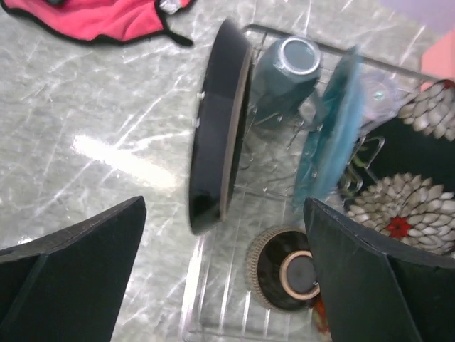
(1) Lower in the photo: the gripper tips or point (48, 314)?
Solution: Point (48, 314).
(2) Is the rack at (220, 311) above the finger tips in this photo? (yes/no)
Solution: No.
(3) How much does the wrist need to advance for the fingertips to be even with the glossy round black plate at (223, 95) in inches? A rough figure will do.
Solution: Approx. 3 inches.
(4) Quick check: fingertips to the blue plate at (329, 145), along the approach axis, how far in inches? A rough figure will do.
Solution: Approx. 3 inches.
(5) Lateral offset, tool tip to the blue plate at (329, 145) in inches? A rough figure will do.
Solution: 3 inches right.
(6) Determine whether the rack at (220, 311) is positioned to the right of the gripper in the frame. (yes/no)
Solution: No.
